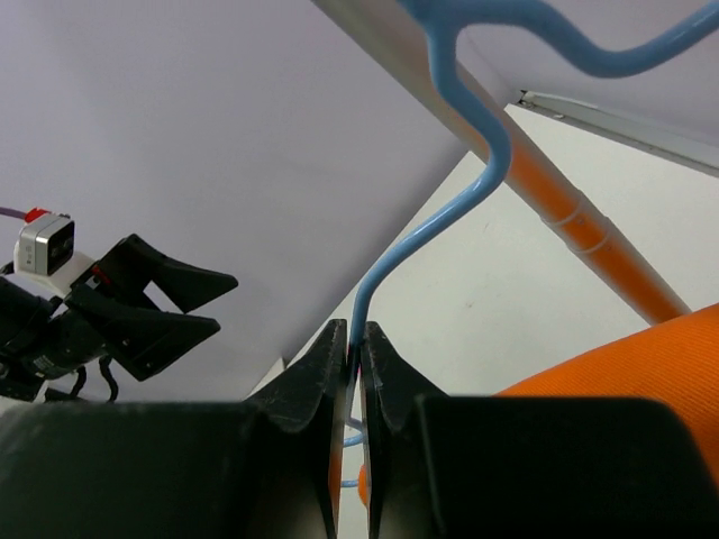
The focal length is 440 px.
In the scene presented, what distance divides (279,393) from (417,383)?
2.8 centimetres

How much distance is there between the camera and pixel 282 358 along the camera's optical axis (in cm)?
102.2

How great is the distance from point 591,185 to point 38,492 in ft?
2.095

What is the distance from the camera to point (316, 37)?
718mm

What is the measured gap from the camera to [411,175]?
0.870 metres

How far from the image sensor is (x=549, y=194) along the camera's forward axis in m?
0.201

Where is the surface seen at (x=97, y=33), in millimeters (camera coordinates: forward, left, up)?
(652, 385, 350)

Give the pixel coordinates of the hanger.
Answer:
(449, 219)

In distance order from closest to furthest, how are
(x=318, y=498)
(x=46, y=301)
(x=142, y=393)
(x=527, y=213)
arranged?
(x=318, y=498), (x=46, y=301), (x=527, y=213), (x=142, y=393)

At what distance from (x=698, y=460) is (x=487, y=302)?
0.603 m

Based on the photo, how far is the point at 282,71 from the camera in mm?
733

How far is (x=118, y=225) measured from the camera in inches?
31.42

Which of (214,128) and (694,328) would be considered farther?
(214,128)

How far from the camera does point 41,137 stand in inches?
27.69

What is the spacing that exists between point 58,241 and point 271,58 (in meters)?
0.479

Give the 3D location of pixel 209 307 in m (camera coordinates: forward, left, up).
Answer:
(0.919, 0.303, -0.082)

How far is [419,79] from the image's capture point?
6.32 inches

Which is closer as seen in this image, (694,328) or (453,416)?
(453,416)
